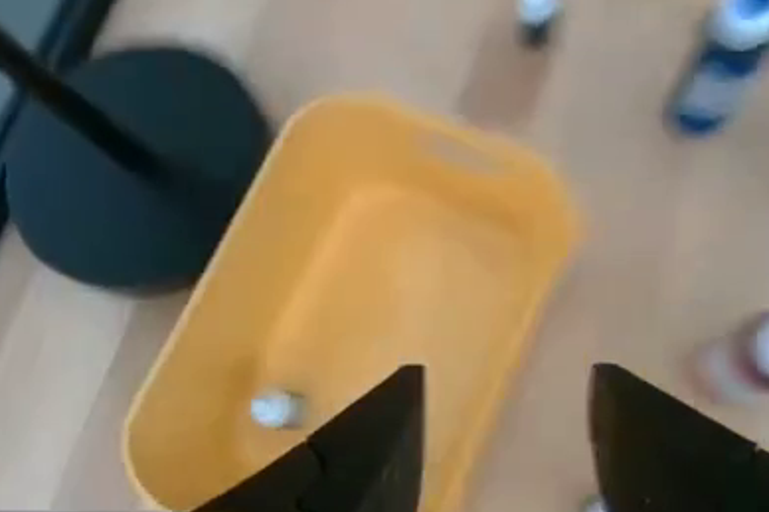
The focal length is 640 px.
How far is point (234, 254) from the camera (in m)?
0.291
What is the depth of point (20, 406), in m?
0.351
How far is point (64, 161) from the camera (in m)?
0.357
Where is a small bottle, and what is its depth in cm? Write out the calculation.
Position in the image: (760, 4)
Opposite edges: (707, 25), (762, 60)
Apparent span = sqrt((762 - 707)^2 + (60 - 25)^2) = 65 px
Real span ≈ 3.1 cm
Depth = focal length * real span / apparent span = 640 * 3.1 / 65 = 30.5 cm
